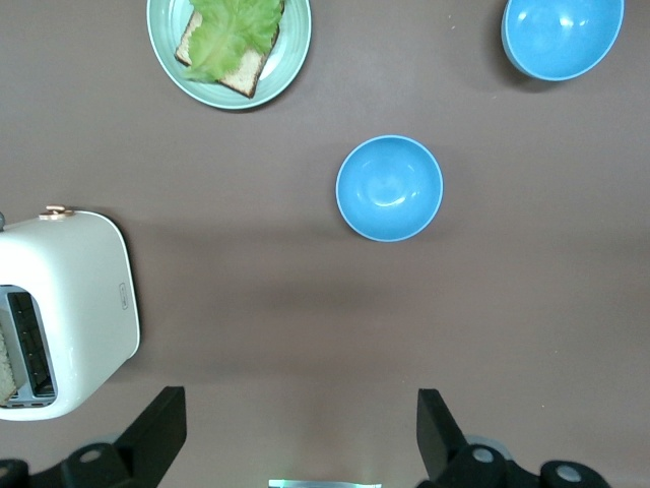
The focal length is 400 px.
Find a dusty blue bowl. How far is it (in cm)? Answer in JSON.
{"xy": [388, 187], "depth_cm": 53.3}
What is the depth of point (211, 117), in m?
0.523
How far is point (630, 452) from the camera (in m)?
0.654
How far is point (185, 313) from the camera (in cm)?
59.5
